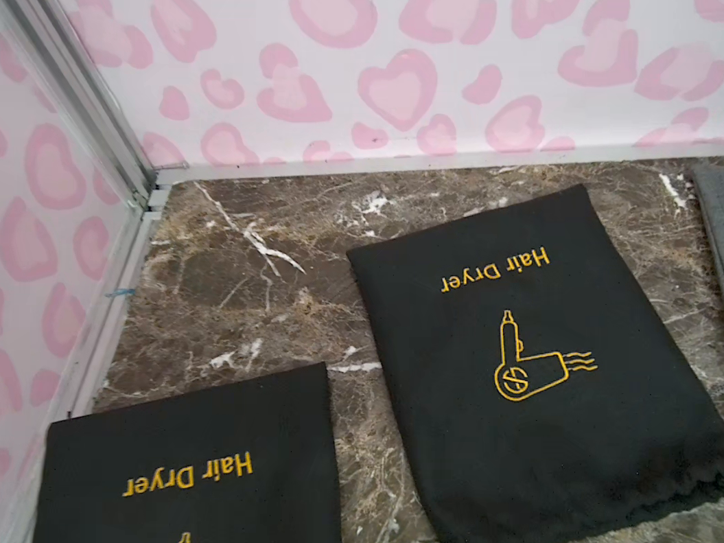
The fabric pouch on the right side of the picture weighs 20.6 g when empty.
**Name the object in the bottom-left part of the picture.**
A black fabric hair dryer pouch

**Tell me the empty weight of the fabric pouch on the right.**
The pouch on the right weighs 20.6 g when empty.

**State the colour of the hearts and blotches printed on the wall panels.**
Pink

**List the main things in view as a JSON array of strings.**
["black fabric pouch", "black fabric pouch", "brown marble-patterned surface", "pink and white patterned wall panels", "metal corner frame", "grey item at the right edge"]

**Find the depth of the spot at 11,149. (in millimetres)**
393 mm

**What's the additional depth of the spot at 132,147 compared with the corner black pouch @ 192,515, in millimetres?**
203 mm

**Along the viewing direction, how far away is the spot at 423,20, in millimetres?**
403 mm

**I'd like to know the distance between the spot at 533,353 and the spot at 423,20. (in millimetres)**
270 mm

